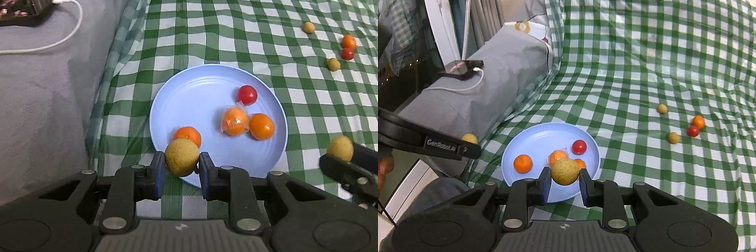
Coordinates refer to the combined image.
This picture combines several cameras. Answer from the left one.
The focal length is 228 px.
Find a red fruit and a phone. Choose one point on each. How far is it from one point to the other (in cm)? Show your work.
Red fruit: at (247, 95), depth ≈ 33.6 cm
Phone: at (17, 4), depth ≈ 22.0 cm
Difference across the image ≈ 33.5 cm
Depth difference = 33.6 - 22.0 = 11.6 cm
Straight-line distance = sqrt(difference across the image^2 + depth difference^2) = sqrt(33.5^2 + 11.6^2) = 35.5 cm
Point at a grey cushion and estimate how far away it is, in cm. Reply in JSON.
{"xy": [36, 81], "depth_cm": 20.5}
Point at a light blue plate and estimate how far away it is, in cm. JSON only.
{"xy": [190, 99], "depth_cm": 34.5}
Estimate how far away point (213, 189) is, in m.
0.09
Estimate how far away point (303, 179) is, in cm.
28.9
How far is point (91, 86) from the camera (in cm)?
30.7
